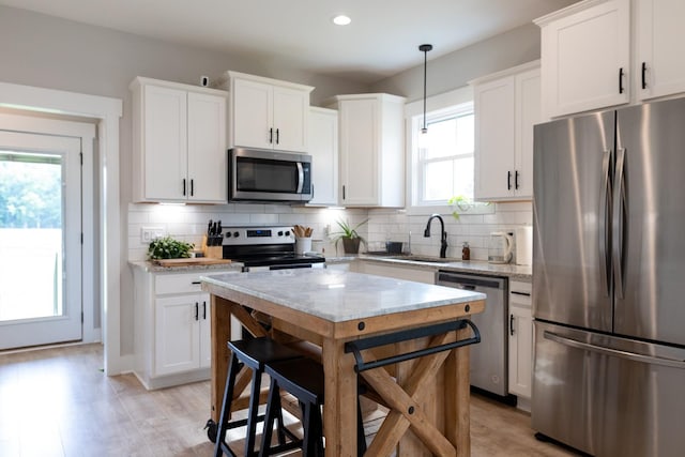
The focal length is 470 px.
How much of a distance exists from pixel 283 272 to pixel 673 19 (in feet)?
7.90

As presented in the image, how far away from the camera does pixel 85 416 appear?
296cm

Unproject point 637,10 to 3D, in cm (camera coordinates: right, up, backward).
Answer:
(155, 115, -245)

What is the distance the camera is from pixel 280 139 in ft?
13.8

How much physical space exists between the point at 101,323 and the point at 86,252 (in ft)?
2.49

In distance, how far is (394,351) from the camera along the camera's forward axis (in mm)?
1878

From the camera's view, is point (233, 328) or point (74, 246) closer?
point (233, 328)

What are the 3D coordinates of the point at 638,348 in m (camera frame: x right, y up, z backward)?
(1.42, -0.58, -2.24)

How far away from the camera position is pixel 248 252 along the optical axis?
4.33m

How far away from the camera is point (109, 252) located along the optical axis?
3.77m

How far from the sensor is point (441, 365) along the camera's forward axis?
6.41 feet

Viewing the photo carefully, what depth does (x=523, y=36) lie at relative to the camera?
146 inches

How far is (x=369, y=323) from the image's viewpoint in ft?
5.30

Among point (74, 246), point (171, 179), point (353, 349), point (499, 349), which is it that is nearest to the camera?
point (353, 349)

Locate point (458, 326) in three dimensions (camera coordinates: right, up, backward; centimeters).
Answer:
(48, -41, -194)

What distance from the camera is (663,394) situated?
2174 millimetres

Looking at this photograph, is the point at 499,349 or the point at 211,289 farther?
the point at 499,349

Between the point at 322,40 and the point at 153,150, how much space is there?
1.70 metres

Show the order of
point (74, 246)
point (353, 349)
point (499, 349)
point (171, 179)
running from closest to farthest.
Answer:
point (353, 349), point (499, 349), point (171, 179), point (74, 246)

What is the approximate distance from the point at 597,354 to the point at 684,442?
492 mm

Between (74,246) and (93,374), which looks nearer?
(93,374)

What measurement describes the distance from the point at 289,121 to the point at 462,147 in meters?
1.62

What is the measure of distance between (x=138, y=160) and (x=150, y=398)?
182 cm
